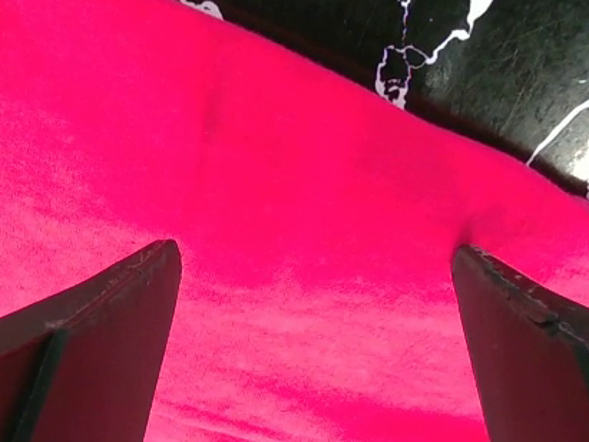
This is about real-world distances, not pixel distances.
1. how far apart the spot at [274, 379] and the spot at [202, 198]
Approximately 70 millimetres.
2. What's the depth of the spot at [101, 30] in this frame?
I'd say 132 millimetres.
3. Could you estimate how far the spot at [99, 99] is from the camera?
About 140 millimetres.
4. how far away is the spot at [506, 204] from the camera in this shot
Roughly 143 millimetres.
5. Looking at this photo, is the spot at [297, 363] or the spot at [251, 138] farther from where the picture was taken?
Looks like the spot at [297, 363].
